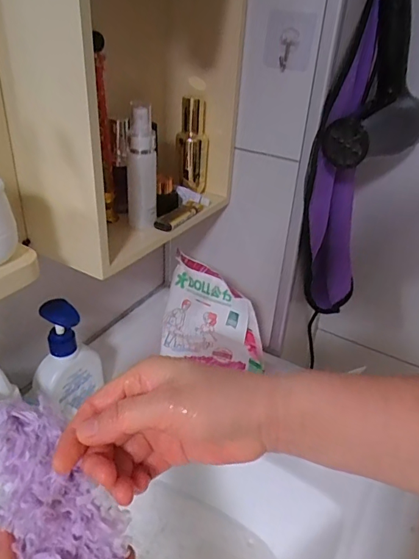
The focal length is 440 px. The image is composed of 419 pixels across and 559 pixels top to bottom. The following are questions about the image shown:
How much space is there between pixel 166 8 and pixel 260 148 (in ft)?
0.637

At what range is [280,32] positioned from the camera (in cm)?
48.2

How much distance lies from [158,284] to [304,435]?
52.3 cm

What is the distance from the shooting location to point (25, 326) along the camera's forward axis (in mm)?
556

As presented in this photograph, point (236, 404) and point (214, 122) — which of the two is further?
point (214, 122)

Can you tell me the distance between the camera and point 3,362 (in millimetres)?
517

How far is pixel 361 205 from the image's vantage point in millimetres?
785

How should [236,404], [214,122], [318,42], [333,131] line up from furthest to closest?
[214,122] > [333,131] > [318,42] > [236,404]

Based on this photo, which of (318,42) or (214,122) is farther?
(214,122)

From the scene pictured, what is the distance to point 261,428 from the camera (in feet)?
0.880

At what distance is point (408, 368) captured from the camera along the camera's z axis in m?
0.873

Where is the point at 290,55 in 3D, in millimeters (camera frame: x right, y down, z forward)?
(89, -247, 491)

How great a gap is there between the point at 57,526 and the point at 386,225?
709mm

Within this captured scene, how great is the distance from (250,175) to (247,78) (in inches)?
4.62

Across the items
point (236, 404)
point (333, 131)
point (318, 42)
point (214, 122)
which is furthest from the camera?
point (214, 122)

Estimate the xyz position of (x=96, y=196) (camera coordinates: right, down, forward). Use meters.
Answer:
(-0.100, -0.074, 0.394)

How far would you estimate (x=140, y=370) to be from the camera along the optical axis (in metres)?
0.285

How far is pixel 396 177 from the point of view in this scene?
72.5 centimetres

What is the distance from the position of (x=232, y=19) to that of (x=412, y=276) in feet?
1.871

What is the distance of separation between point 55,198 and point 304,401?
29.7 centimetres

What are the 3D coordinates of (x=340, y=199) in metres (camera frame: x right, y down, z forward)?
(0.182, -0.112, 0.621)

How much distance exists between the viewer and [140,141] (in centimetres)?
46.7

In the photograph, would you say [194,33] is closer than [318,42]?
No
